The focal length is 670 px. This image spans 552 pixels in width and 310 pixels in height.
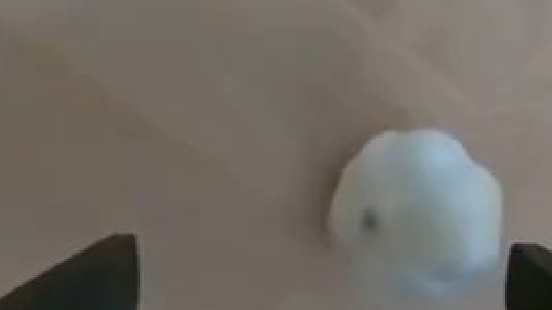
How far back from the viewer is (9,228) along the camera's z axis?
0.15 m

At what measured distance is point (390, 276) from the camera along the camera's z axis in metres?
0.16

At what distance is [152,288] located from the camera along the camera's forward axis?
16.3cm

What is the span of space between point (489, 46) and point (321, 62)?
0.136 ft

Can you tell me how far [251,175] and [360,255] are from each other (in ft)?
0.11

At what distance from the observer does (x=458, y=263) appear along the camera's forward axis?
6.05 inches

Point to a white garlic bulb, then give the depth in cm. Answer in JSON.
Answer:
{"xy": [415, 212], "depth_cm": 15.2}

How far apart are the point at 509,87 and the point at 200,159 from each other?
78 millimetres

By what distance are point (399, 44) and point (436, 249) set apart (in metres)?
0.05

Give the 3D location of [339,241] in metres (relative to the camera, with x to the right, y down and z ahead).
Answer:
(0.016, 0.022, 0.167)

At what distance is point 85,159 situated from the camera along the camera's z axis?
5.88 inches

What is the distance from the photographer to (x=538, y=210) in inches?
6.95

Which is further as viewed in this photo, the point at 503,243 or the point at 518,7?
the point at 503,243

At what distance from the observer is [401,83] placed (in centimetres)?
15.8

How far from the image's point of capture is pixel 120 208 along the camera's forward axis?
155 mm

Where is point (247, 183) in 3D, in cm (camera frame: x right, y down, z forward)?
(-0.7, 0.7, 15.9)

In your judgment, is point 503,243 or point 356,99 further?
point 503,243

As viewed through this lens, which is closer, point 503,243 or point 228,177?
point 228,177
